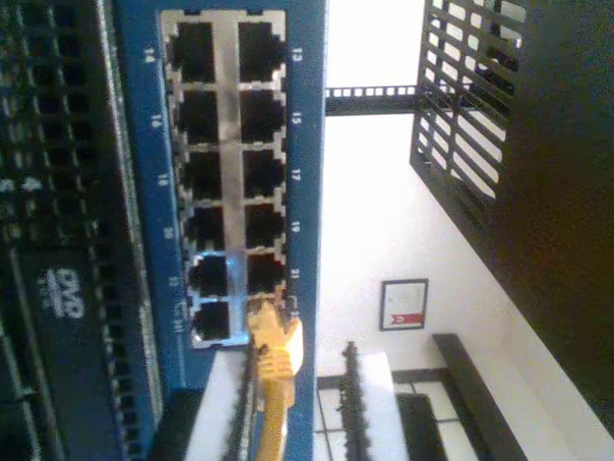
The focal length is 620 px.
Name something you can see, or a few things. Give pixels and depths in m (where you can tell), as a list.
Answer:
- blue switch [142,194]: 0.144 m
- cable [271,399]

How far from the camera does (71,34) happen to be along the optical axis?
0.383 ft

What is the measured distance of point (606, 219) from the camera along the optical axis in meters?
0.295

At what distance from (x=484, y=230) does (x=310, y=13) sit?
33.7 cm

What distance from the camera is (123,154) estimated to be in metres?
0.131

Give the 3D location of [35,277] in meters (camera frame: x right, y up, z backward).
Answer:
(-0.061, -0.010, -0.139)

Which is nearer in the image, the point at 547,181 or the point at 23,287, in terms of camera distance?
the point at 23,287

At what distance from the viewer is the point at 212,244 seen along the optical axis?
15.5cm

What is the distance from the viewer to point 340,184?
12.514ft

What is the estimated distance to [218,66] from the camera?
133mm

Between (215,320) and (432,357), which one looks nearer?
(215,320)

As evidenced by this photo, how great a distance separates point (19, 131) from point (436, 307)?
4.424m

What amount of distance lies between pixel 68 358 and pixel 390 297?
14.022 ft

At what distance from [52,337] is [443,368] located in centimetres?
463.9

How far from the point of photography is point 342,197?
385.4 centimetres

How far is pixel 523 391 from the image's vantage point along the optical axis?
13.742 feet

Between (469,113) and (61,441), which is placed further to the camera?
(469,113)

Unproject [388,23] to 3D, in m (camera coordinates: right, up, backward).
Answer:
(0.343, 0.867, -2.616)
